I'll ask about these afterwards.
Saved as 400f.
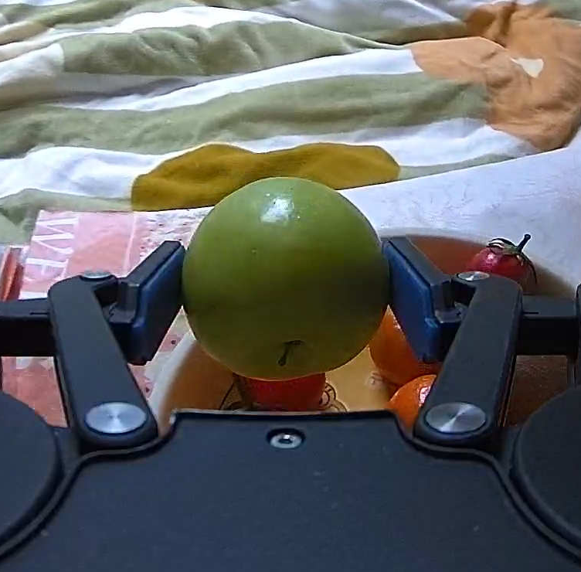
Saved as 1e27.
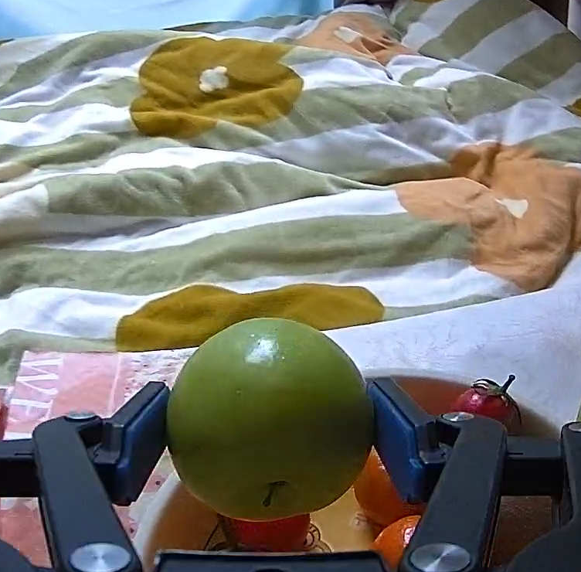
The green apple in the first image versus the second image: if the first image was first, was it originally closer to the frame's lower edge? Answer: no
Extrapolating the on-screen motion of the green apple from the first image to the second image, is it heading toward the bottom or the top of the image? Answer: the bottom
